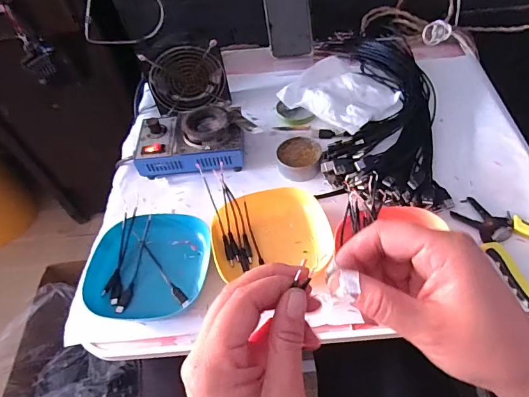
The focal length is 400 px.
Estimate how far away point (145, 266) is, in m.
0.466
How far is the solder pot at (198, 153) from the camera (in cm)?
58.7
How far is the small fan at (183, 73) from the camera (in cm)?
63.6
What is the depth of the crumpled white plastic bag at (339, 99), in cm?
65.0
